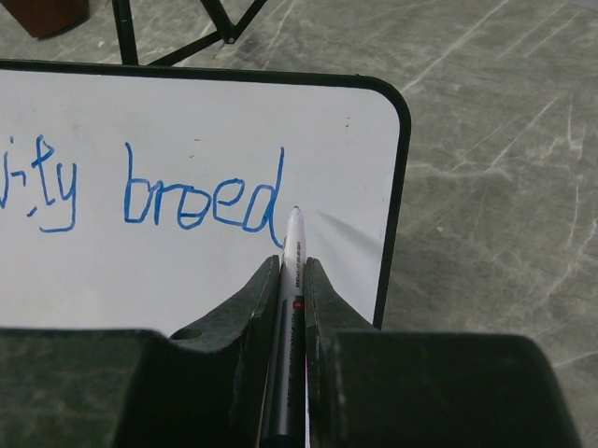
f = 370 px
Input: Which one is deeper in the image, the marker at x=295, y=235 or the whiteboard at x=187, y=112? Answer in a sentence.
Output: The whiteboard is further.
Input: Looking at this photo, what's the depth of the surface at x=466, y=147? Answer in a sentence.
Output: I'd estimate 345 millimetres.
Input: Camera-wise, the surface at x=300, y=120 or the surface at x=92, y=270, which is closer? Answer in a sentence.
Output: The closer one is the surface at x=300, y=120.
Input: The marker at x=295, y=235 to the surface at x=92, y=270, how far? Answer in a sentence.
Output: I get 170 millimetres.
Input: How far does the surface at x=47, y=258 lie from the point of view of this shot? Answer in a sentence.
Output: It's about 253 millimetres away.
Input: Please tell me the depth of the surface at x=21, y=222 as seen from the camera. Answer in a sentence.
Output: It's roughly 248 millimetres from the lens.
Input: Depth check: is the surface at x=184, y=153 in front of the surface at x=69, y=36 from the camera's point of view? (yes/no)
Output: yes
